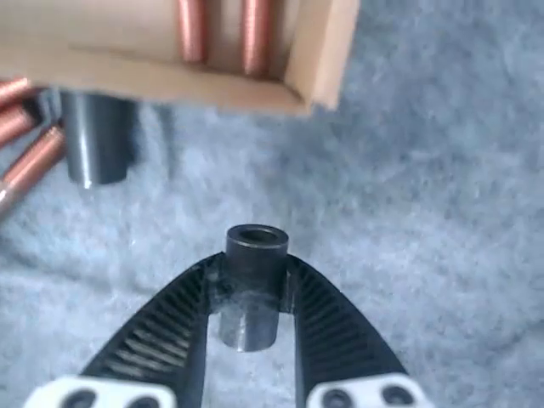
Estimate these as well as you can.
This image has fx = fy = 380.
Find the distance between point x=311, y=90 and the sleeve at x=255, y=241. [inches] A rough figure will do. Number only. 2
Let me know the depth of point x=60, y=269. [inches] A rough figure will do. Number only. 6
Taking 2 inches as the threshold, is point x=200, y=331 beyond it from the camera? (Y/N) Y.
If I'm looking through this camera, how far away is the sleeve at x=255, y=241 (inches)? A rough figure will do. Number only. 5
